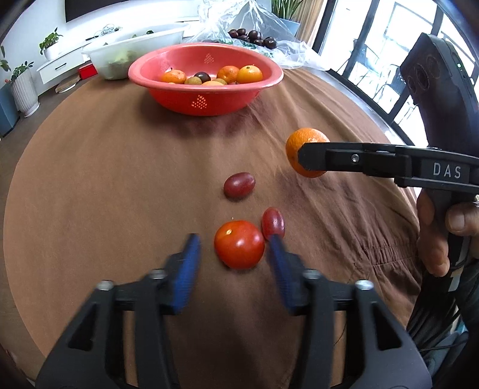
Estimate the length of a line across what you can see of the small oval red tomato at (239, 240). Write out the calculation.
Real size ≈ 3.2 cm
Edges: (239, 220), (239, 269)
Size in the image = 269 - 220 = 49 px
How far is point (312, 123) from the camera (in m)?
0.233
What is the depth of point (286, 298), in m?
0.069
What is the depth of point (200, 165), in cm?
16.5
